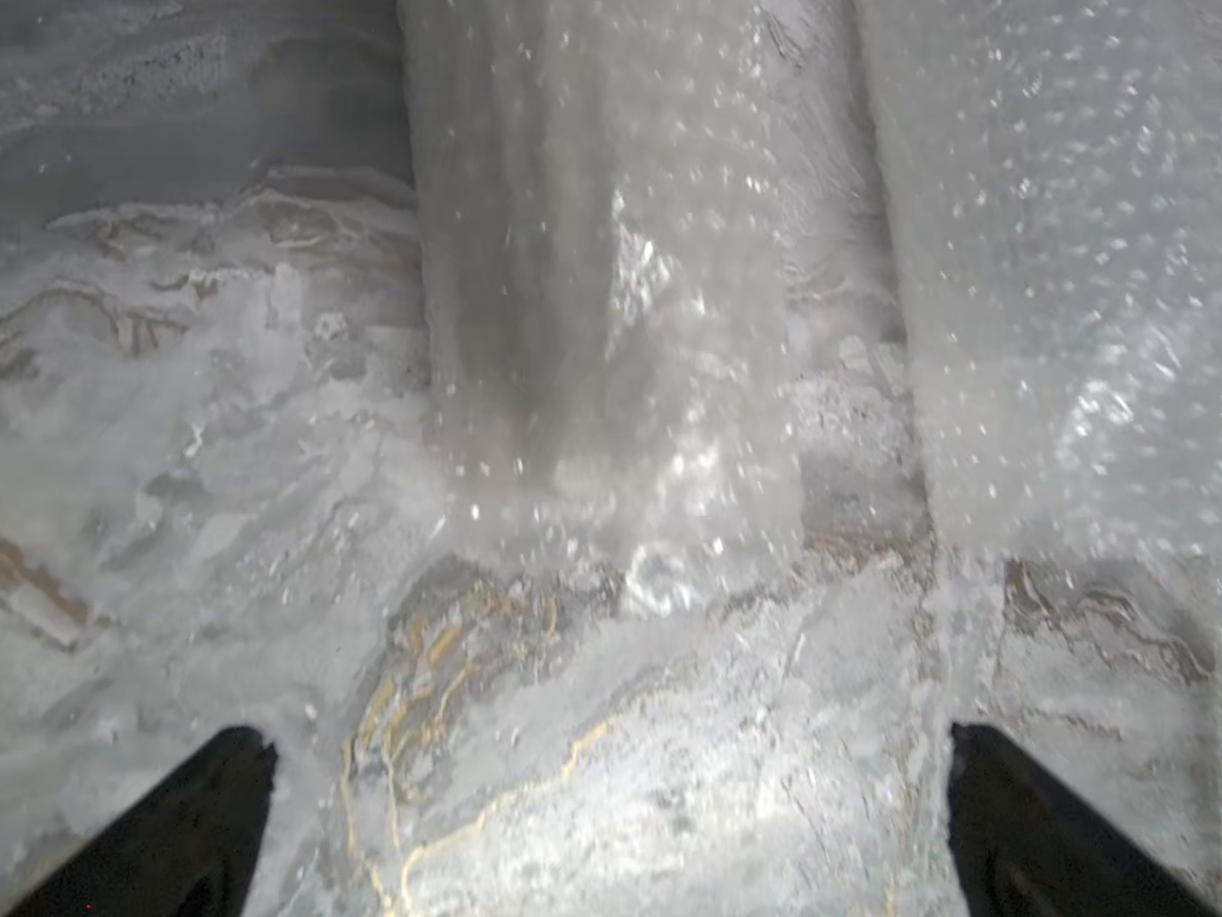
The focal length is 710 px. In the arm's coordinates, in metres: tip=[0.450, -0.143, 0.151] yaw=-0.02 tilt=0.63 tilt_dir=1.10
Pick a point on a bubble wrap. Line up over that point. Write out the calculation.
Bubble wrap: at (1062, 205)
Where the gripper would land: (488, 594)
Offset right in the picture ≈ 0.155 m
Offset up in the picture ≈ 0.110 m
Picture right, in the arm's axes = (cos(yaw), sin(yaw)) = (cos(-0.02), sin(-0.02)) = (1.000, -0.020)
Picture up, in the arm's axes = (-sin(yaw), cos(yaw)) = (0.020, 1.000)
Move = offset right * picture right + offset up * picture up = 0.155 * (1.000, -0.020) + 0.110 * (0.020, 1.000) = (0.157, 0.107) m
Target = tip + move = (0.450, -0.143) + (0.157, 0.107) = (0.607, -0.036) m
Length of the move = sqrt(0.157^2 + 0.107^2) = 0.190 m
Lined up to begin with (within 0.02 m)? 0.190 >= 0.02, so no
